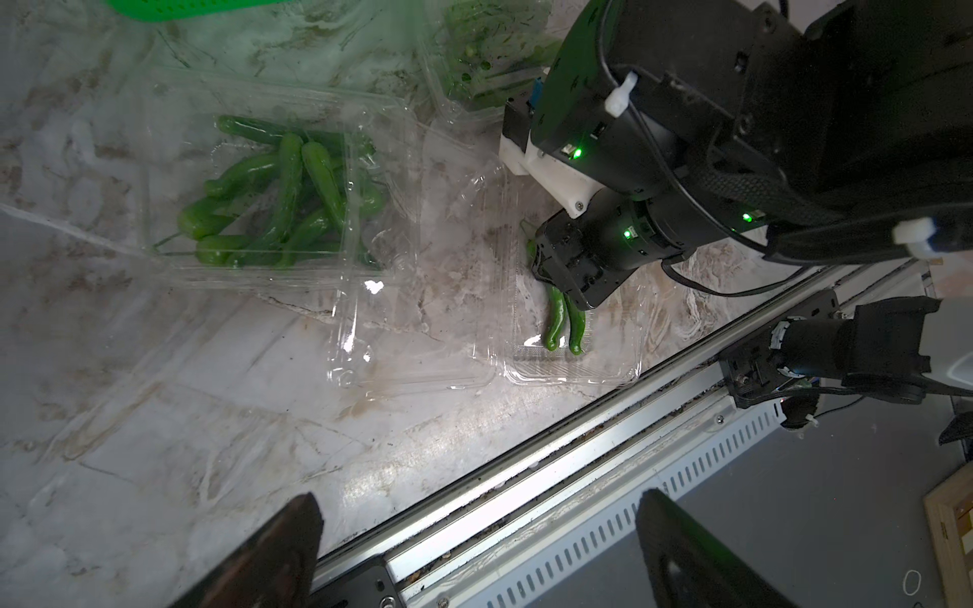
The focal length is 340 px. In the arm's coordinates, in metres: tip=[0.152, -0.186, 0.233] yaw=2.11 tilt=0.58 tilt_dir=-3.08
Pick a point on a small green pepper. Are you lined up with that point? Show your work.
Small green pepper: at (248, 178)
Going straight down, the gripper lands at: (410, 382)
Gap right in the image ≈ -0.121 m
Gap up in the image ≈ 0.150 m
Image right, in the arm's axes = (cos(yaw), sin(yaw)) = (cos(2.11), sin(2.11)) = (-0.513, 0.858)
Image up, in the arm's axes = (-sin(yaw), cos(yaw)) = (-0.858, -0.513)
Move = gap right × image right + gap up × image up = -0.121 × (-0.513, 0.858) + 0.150 × (-0.858, -0.513) = (-0.067, -0.181) m
Target = tip + move = (0.152, -0.186) + (-0.067, -0.181) = (0.085, -0.367) m
Distance to move = √((-0.067)² + (-0.181)²) = 0.193 m
Lined up (within 0.02 m)? 0.193 ≥ 0.02, so no
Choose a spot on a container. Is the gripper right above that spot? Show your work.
Container: at (370, 127)
Going straight down, the gripper lands at: (410, 382)
Gap right in the image ≈ -0.037 m
Gap up in the image ≈ 0.213 m
Image right, in the arm's axes = (cos(yaw), sin(yaw)) = (cos(2.11), sin(2.11)) = (-0.513, 0.858)
Image up, in the arm's axes = (-sin(yaw), cos(yaw)) = (-0.858, -0.513)
Move = gap right × image right + gap up × image up = -0.037 × (-0.513, 0.858) + 0.213 × (-0.858, -0.513) = (-0.164, -0.141) m
Target = tip + move = (0.152, -0.186) + (-0.164, -0.141) = (-0.012, -0.327) m
Distance to move = √((-0.164)² + (-0.141)²) = 0.216 m
Lined up (within 0.02 m)? 0.216 ≥ 0.02, so no
